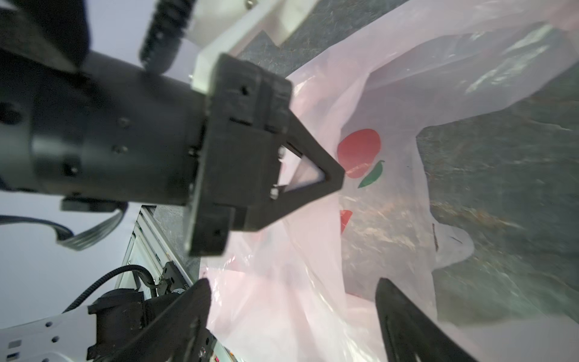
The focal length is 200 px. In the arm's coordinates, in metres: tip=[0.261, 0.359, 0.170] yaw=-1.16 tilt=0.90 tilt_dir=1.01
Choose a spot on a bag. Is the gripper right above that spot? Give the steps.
Bag: at (445, 61)
Spot straight below the gripper: (373, 253)
Error right in the image ~ 0.090 m
Error up in the image ~ 0.183 m
Image right, in the arm's axes = (cos(yaw), sin(yaw)) = (cos(-1.16), sin(-1.16)) = (0.399, -0.917)
Image up, in the arm's axes = (-sin(yaw), cos(yaw)) = (0.917, 0.399)
Move = error right * image right + error up * image up = 0.090 * (0.399, -0.917) + 0.183 * (0.917, 0.399) = (0.204, -0.010) m
Goal = tip + move = (0.261, 0.359) + (0.204, -0.010) = (0.465, 0.349) m
Distance to move = sqrt(0.204**2 + (-0.010)**2) = 0.204 m
Lined up (within 0.02 m)? 0.204 >= 0.02, so no
